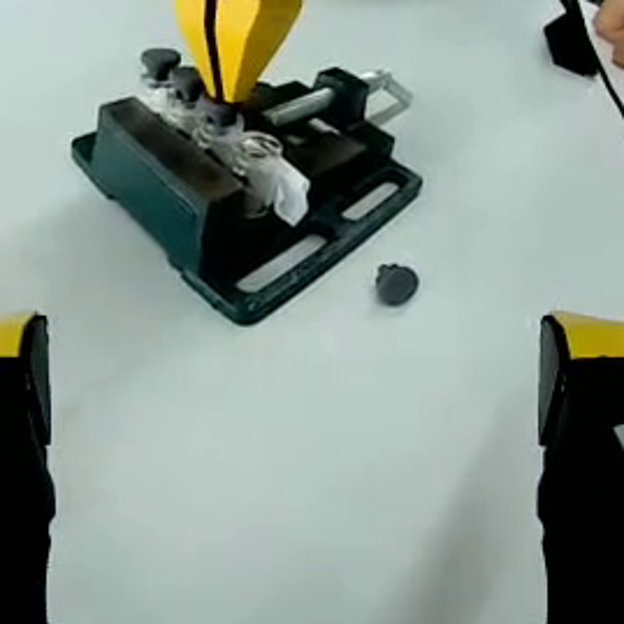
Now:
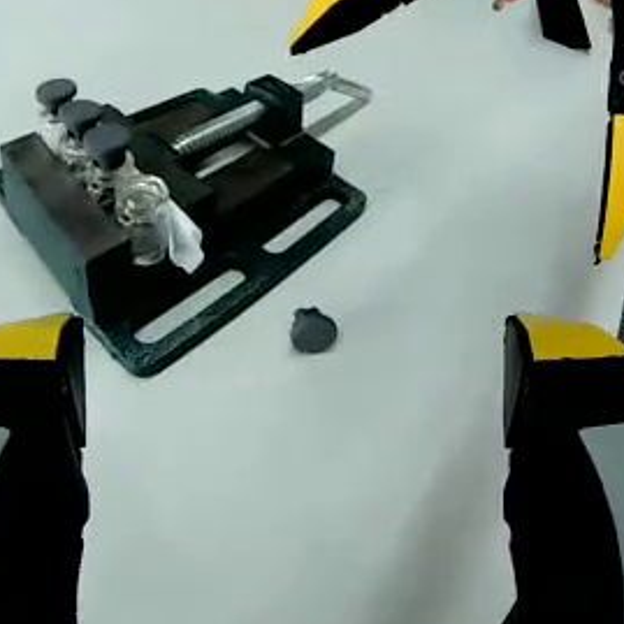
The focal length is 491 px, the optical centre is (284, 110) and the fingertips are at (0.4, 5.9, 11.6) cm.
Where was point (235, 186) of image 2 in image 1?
[318, 157]
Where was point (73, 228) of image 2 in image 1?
[189, 176]
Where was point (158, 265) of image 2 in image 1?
[262, 219]
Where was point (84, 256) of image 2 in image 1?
[206, 199]
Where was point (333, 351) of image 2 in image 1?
[413, 306]
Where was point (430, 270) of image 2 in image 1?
[484, 245]
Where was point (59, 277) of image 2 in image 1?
[153, 231]
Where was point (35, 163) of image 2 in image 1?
[139, 122]
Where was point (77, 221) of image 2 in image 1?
[193, 170]
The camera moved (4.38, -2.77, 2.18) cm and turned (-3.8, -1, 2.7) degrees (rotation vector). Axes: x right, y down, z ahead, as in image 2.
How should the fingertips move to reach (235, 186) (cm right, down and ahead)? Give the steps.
Match in image 1: (318, 157)
Lens distortion: small
Corrected for the turn = (318, 157) rotated by (3.8, 1, -2.7) degrees = (328, 123)
Parallax in x = 328 - 235 = 93 px
Pixels from centre = 328 - 284 = 44 px
Depth = (focal length * move right - pixels from centre * move ahead) / parallax = (491 * 4.38 - 44 * 2.18) / 93 = (2150.58 - 95.92) / 93 = 2054.66 / 93 = 22.1 cm
Right of the camera = (x - centre x) * depth / focal length = (235 - 284) * 22.1 / 491 = -2.2 cm
Down from the camera = (y - centre y) * depth / focal length = (186 - 110) * 22.1 / 491 = 3.4 cm
Offset = (right, down, depth) - fingertips = (-2.2, 3.4, 22.1) - (0.4, 5.9, 11.6) = (-2.6, -2.5, 10.5) cm
Between the fingers? no
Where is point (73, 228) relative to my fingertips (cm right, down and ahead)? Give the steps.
Match in image 1: (189, 176)
Lens distortion: too large to triangulate
Estimated depth: about 16.0 cm
Right of the camera: about -7.5 cm
Down from the camera: about 4.2 cm
Offset = (right, down, depth) - fingertips = (-7.5, 4.2, 16.0) - (0.4, 5.9, 11.6) = (-7.9, -1.7, 4.4) cm
Between the fingers? no
